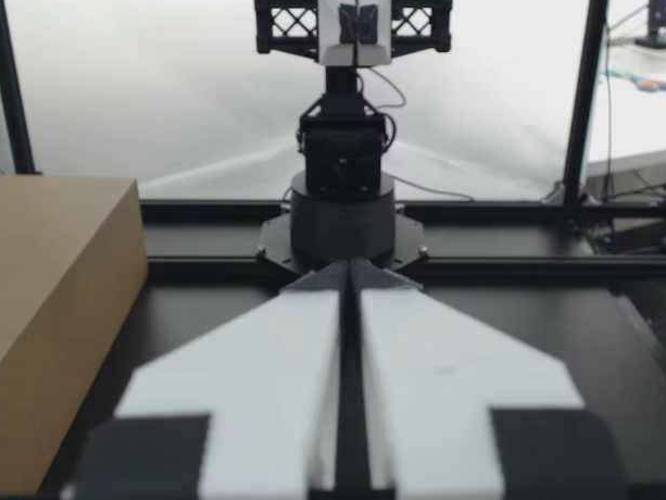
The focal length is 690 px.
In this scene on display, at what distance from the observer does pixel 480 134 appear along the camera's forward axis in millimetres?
1023

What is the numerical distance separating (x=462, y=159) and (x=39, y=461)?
0.733 metres

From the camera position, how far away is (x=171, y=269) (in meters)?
0.791

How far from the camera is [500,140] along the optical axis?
3.321ft

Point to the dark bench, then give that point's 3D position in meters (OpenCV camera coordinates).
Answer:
(512, 313), at (0.185, 0.066, 0.711)

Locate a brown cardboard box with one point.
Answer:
[55,313]

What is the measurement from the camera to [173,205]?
926 mm

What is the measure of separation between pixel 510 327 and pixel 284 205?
0.368m

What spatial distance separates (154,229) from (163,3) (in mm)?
298

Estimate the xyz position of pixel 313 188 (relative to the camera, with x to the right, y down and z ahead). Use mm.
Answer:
(-21, -67, 751)

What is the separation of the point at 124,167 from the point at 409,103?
0.431 meters

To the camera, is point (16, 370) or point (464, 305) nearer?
point (16, 370)

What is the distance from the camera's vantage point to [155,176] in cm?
102.7

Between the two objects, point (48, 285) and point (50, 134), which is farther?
point (50, 134)

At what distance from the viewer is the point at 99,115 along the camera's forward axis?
95.4cm

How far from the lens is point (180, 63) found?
959 mm

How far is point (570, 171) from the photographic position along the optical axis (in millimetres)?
908

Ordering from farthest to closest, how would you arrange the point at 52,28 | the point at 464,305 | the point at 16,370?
the point at 52,28, the point at 464,305, the point at 16,370

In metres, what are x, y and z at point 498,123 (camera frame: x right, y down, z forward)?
(0.241, -0.185, 1.003)
